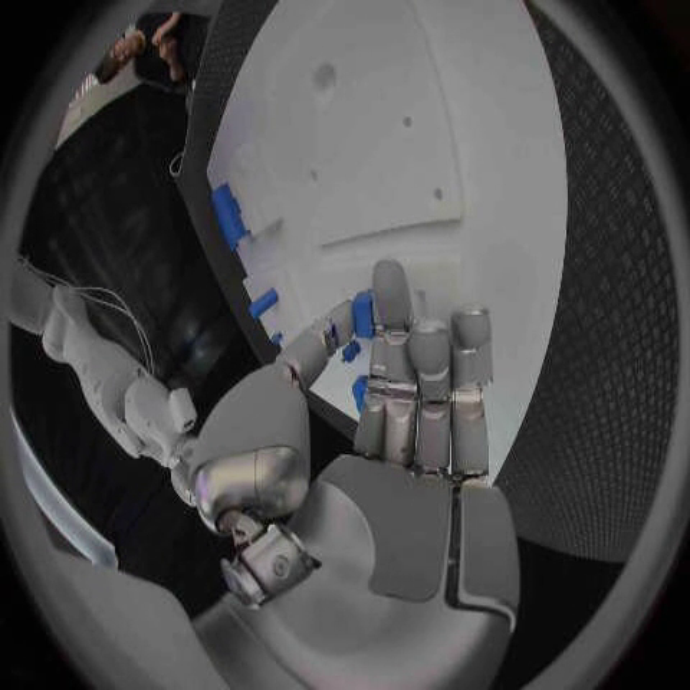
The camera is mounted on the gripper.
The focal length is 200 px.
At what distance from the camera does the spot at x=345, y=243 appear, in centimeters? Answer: Somewhere near 13.5 cm.
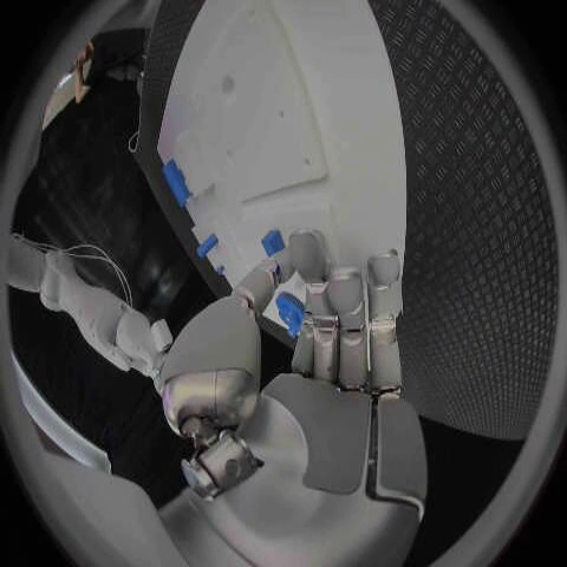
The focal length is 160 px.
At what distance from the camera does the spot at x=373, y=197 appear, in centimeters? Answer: Somewhere near 8.8 cm.
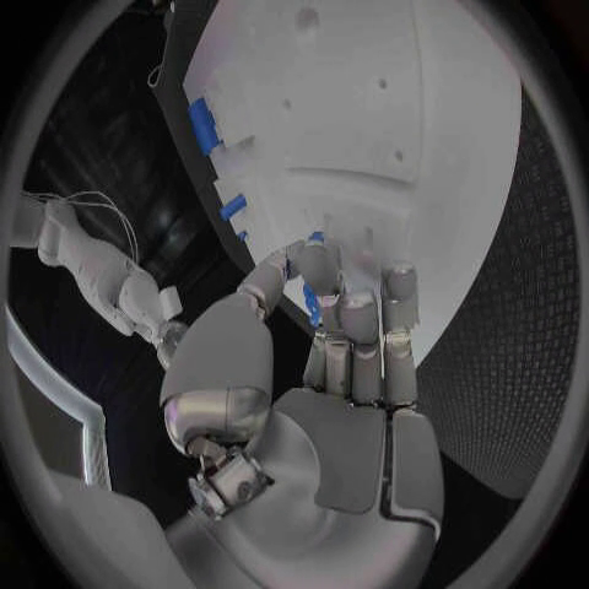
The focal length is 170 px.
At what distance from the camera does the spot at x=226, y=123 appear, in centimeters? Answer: Somewhere near 13.5 cm.
